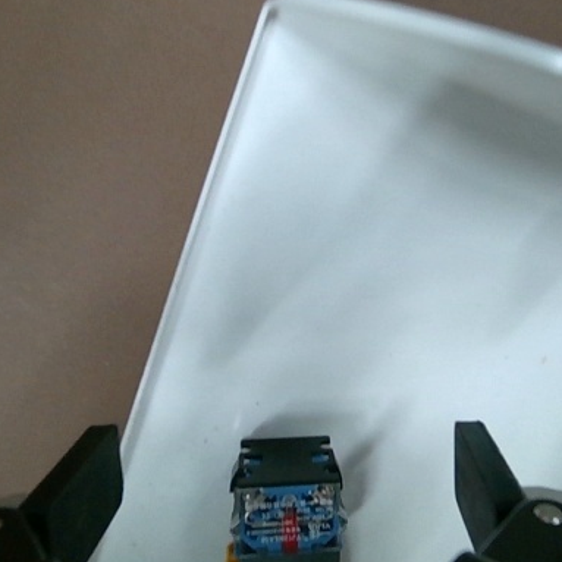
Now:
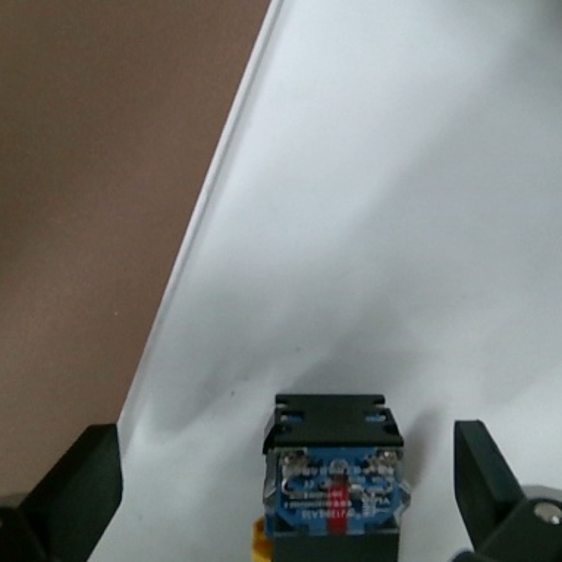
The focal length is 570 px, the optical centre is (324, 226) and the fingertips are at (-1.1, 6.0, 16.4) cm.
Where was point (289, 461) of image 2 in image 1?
[250, 497]
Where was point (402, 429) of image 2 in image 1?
[342, 465]
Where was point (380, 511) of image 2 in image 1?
[323, 534]
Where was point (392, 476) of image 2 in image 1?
[331, 506]
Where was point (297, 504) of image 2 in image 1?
[257, 531]
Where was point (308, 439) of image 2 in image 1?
[264, 480]
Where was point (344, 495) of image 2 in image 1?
[294, 523]
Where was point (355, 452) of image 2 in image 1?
[301, 489]
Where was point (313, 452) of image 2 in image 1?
[267, 491]
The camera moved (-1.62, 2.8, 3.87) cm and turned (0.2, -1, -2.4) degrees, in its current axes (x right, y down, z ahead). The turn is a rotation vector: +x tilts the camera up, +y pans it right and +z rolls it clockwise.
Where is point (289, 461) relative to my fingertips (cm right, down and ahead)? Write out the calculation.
Match in image 1: (250, 497)
Lens distortion: small
With the camera's turn undone = (250, 497) rotated by (-0.2, 1, 2.4) degrees = (249, 496)
Parallax in x = 249 - 289 = -40 px
Pixels from centre = 249 - 324 = -75 px
Depth = (focal length × move right - pixels from centre × move ahead) / parallax = (570 × (-1.62) - (-75) × 3.87) / (-40) = (-923.4 - (-290.25)) / (-40) = -633.15 / (-40) = 15.8 cm
Right of the camera = (x - centre x) × depth / focal length = (289 - 324) × 15.8 / 570 = -1.0 cm
Down from the camera = (y - centre y) × depth / focal length = (461 - 226) × 15.8 / 570 = 6.5 cm
From the fingertips = (right, down, depth) - fingertips = (-1.0, 6.5, 15.8) - (-1.1, 6.0, 16.4) = (0.1, 0.5, -0.6) cm
Between the fingers? yes
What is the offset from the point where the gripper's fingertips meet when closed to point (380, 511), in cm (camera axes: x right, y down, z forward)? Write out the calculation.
Match in image 1: (323, 534)
Lens distortion: small
With the camera's turn undone = (323, 534) rotated by (-0.2, 1, 2.4) degrees = (320, 536)
Parallax in x = 320 - 380 = -60 px
Pixels from centre = 320 - 324 = -4 px
Depth = (focal length × move right - pixels from centre × move ahead) / parallax = (570 × (-1.62) - (-4) × 3.87) / (-60) = (-923.4 - (-15.48)) / (-60) = -907.92 / (-60) = 15.1 cm
Right of the camera = (x - centre x) × depth / focal length = (380 - 324) × 15.1 / 570 = 1.5 cm
Down from the camera = (y - centre y) × depth / focal length = (511 - 226) × 15.1 / 570 = 7.5 cm
From the fingertips = (right, down, depth) - fingertips = (1.5, 7.5, 15.1) - (-1.1, 6.0, 16.4) = (2.6, 1.5, -1.3) cm
Between the fingers? maybe
